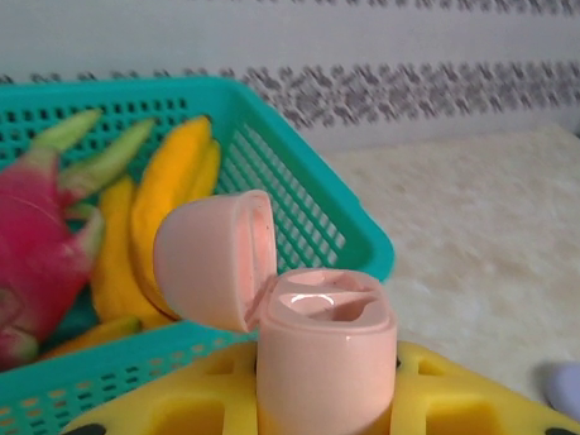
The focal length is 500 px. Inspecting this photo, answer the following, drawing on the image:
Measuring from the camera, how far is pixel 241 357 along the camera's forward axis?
0.09 meters

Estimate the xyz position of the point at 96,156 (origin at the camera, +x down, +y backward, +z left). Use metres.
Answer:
(-0.044, -0.363, 0.138)

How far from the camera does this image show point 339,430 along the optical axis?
7.0 centimetres

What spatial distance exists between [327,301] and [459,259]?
0.40 m

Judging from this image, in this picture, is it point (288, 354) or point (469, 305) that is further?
point (469, 305)

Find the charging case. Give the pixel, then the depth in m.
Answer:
[321, 366], 0.068 m

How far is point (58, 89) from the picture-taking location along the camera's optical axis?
0.38m

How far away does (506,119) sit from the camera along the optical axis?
0.67 m

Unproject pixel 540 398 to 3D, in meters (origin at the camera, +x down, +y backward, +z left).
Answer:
(0.127, -0.341, -0.175)

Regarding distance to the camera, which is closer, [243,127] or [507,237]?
[243,127]

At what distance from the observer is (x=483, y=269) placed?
442 millimetres

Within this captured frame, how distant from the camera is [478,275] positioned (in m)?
0.44

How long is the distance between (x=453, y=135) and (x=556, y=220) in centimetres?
18.2

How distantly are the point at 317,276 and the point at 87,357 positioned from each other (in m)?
0.15

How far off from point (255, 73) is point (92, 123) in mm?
158

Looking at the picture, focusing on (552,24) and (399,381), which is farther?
(552,24)

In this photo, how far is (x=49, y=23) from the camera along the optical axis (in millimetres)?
375

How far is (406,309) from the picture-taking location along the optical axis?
0.39 meters

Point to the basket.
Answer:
(315, 220)
